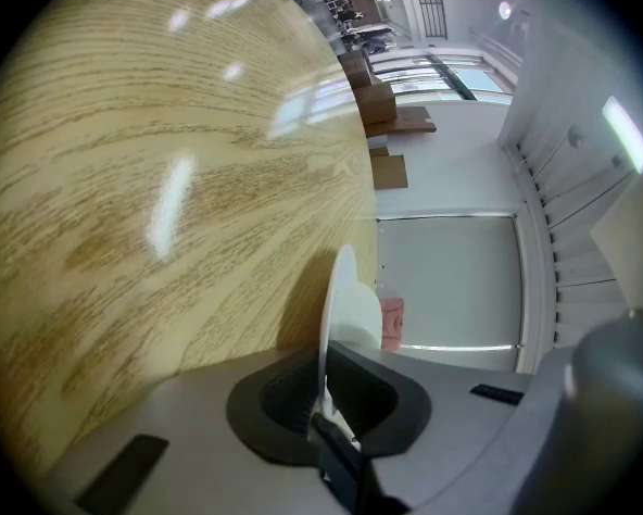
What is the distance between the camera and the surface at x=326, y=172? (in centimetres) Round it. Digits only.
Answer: 13
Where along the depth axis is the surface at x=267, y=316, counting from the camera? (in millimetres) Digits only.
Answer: 73
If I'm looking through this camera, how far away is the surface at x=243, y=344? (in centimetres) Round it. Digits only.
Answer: 7
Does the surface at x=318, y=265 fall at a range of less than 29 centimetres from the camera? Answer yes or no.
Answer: yes
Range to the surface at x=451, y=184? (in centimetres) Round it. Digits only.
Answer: 168
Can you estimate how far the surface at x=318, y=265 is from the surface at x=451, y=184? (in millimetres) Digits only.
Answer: 2459
